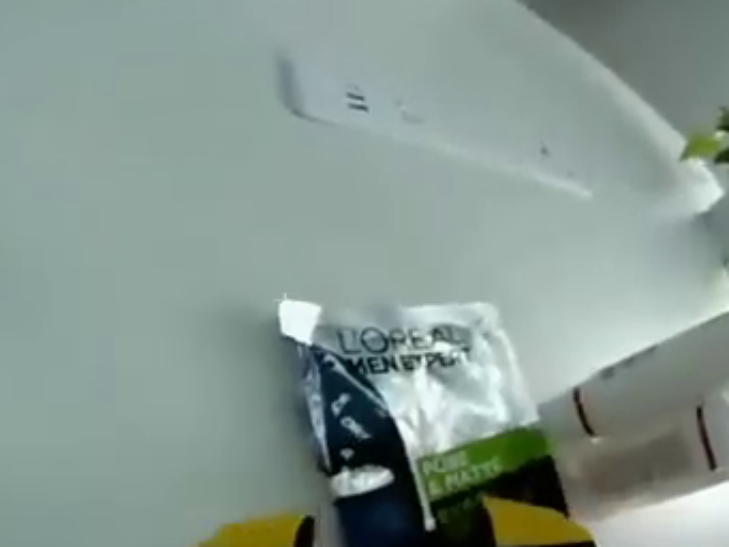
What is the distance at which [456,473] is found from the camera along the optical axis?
0.510 ft

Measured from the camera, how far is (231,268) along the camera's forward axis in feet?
0.535

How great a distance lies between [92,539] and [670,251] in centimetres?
58.0

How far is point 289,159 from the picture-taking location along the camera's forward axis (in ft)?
0.678

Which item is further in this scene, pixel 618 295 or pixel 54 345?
pixel 618 295

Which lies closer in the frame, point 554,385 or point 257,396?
point 257,396

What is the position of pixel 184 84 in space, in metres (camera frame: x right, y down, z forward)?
(-0.090, -0.094, 0.199)

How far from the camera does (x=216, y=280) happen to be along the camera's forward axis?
0.516 ft

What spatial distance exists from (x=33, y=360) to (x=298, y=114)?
0.173 m

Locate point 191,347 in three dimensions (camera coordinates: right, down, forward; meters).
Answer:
(-0.057, 0.023, 0.140)

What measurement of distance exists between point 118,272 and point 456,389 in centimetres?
13.8

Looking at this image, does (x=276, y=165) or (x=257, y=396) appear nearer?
(x=257, y=396)

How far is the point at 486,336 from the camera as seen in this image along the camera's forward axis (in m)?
0.206

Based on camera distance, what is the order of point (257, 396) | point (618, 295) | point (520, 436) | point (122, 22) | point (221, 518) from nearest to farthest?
point (221, 518), point (257, 396), point (520, 436), point (122, 22), point (618, 295)

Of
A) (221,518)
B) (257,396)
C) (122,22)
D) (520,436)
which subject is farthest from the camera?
(122,22)

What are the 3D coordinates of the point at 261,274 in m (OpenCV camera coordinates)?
(-0.039, 0.000, 0.168)

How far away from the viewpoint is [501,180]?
11.77 inches

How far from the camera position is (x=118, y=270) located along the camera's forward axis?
0.140m

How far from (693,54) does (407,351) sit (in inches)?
105.37

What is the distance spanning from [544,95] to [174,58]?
42.1cm

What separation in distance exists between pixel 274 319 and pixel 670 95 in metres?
2.648

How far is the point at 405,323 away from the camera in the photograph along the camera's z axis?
0.613ft

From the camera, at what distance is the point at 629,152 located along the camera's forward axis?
22.88 inches
